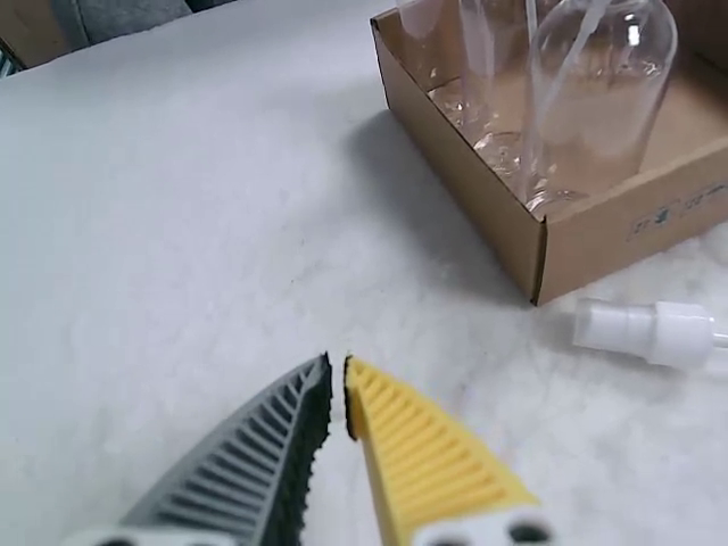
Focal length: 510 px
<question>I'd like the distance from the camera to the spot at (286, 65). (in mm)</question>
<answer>338 millimeters</answer>
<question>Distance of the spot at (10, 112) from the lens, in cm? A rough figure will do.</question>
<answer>37 centimeters</answer>
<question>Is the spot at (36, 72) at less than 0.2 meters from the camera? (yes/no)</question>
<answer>no</answer>
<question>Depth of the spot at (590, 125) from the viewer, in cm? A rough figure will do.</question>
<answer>16 centimeters</answer>
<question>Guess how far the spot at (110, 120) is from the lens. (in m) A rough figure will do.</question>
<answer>0.34 meters</answer>
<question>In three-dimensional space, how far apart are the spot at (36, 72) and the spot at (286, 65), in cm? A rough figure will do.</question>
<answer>21 centimeters</answer>
